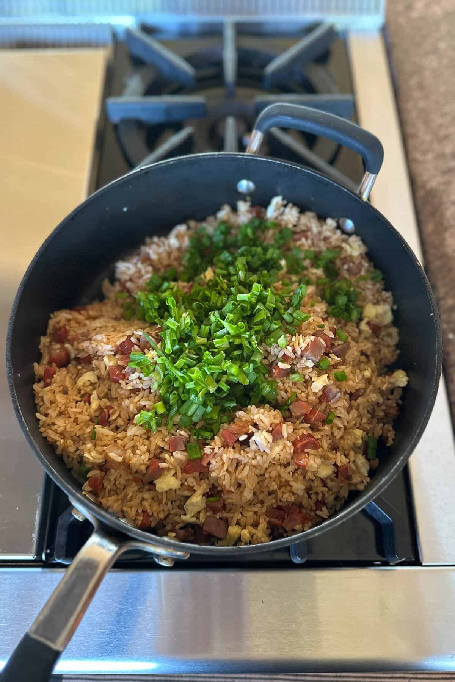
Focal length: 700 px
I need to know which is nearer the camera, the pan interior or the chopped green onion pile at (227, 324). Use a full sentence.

When the pan interior and the chopped green onion pile at (227, 324) are compared by distance to the camera, the closer is the chopped green onion pile.

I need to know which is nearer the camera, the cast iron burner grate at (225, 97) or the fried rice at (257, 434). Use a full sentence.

When the cast iron burner grate at (225, 97) and the fried rice at (257, 434) are compared by distance to the camera, the closer is the fried rice.

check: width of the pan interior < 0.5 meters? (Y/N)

Y

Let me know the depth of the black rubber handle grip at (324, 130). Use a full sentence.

The image puts the black rubber handle grip at (324, 130) at a depth of 0.533 meters.

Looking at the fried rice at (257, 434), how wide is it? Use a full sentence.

To fit around the fried rice at (257, 434), the fingers should spread 0.272 meters.

